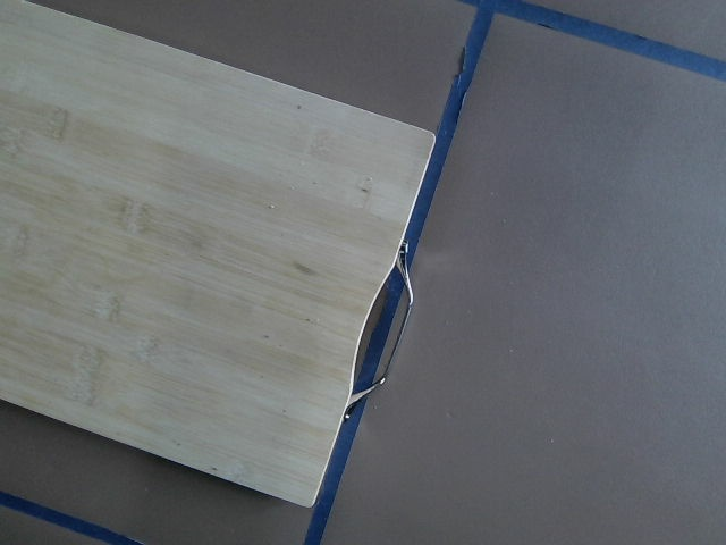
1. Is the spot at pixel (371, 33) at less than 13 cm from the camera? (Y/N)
N
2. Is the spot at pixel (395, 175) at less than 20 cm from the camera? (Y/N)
N
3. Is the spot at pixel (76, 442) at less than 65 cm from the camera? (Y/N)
Y
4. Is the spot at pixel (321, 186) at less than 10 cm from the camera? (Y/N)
N
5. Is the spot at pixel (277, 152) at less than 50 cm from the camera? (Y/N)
Y
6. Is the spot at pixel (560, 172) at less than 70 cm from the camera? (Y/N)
Y
